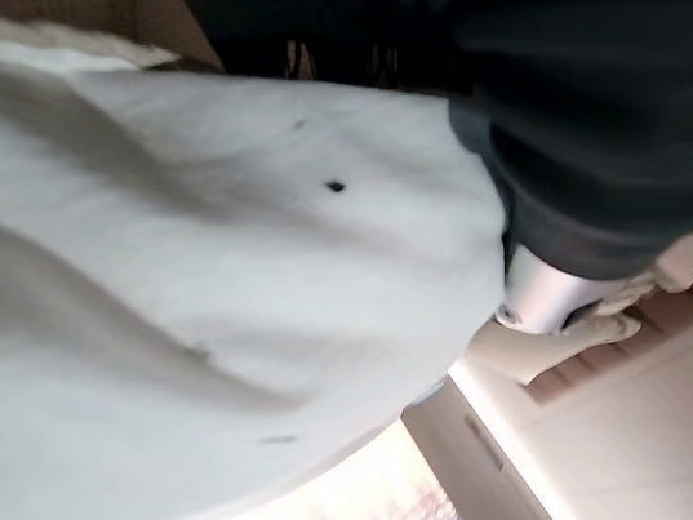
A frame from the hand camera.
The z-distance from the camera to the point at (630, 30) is 11 centimetres.
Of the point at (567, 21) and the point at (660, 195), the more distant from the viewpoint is the point at (660, 195).
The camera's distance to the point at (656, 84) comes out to 12 centimetres.
